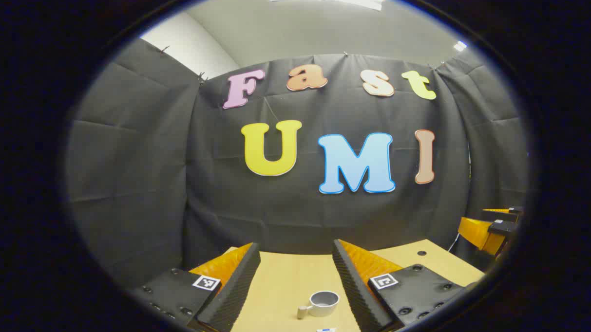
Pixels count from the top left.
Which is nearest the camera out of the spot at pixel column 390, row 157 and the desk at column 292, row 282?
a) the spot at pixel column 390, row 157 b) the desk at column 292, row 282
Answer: b
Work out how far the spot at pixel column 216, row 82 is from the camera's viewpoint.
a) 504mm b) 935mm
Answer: b
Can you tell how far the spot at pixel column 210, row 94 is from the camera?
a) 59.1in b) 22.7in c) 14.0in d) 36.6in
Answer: d
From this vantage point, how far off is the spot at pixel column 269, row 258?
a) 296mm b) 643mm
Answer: b
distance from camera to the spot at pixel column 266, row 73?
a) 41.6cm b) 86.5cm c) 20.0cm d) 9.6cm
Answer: b
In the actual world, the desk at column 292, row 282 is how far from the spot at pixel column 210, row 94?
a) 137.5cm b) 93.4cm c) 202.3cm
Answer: a
